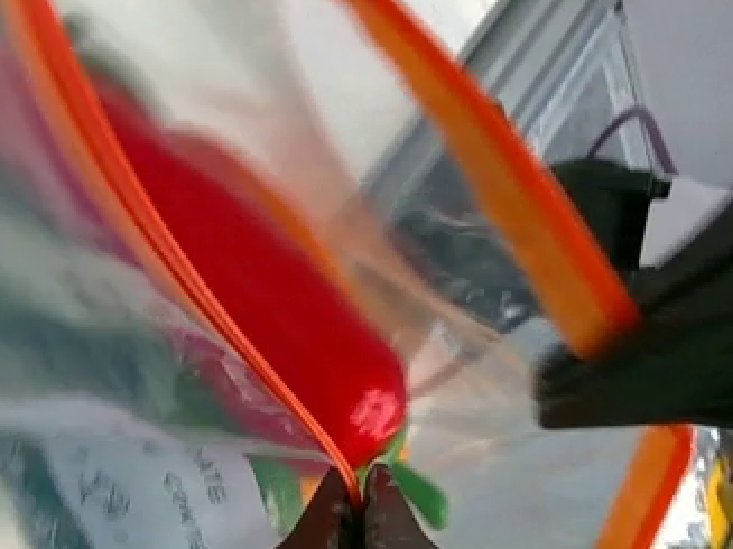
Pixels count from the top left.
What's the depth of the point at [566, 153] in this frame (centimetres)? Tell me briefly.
About 69.3 cm from the camera.
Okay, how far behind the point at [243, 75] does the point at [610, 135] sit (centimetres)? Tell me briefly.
32.5 cm farther.
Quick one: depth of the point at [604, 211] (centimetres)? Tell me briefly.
Close to 46.9 cm.
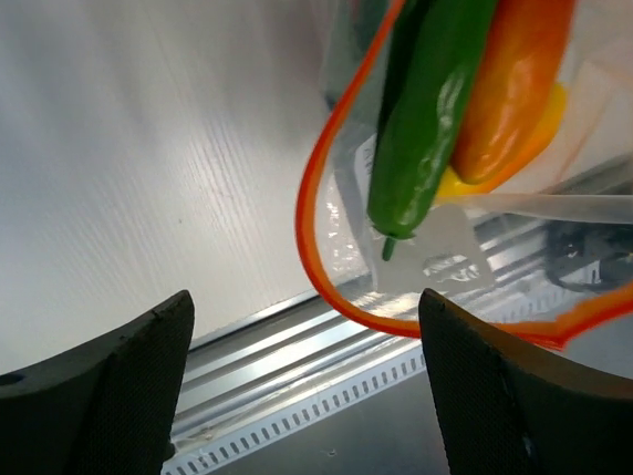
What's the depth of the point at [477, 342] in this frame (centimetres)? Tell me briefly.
About 9.9 cm from the camera.
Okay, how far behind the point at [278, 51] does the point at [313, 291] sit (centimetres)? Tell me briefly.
9.2 cm farther.
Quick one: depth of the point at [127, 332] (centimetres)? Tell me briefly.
Close to 10.4 cm.
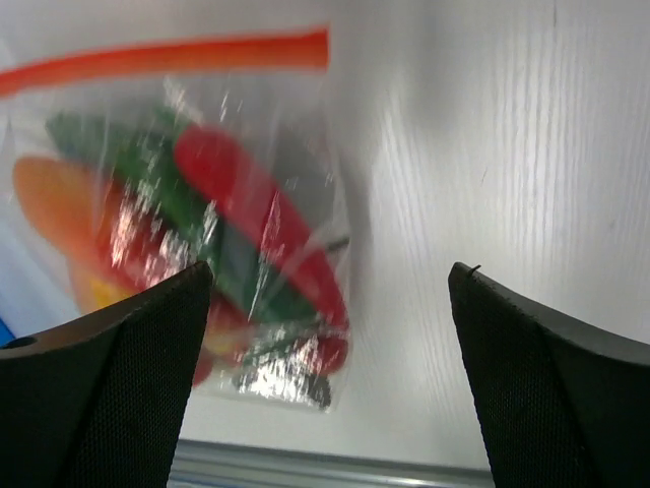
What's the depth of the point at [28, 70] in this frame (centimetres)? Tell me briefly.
About 28.5 cm from the camera.
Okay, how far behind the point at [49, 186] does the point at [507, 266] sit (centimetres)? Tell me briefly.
3.7 cm farther.
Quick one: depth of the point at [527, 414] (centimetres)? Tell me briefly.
Close to 9.2 cm.
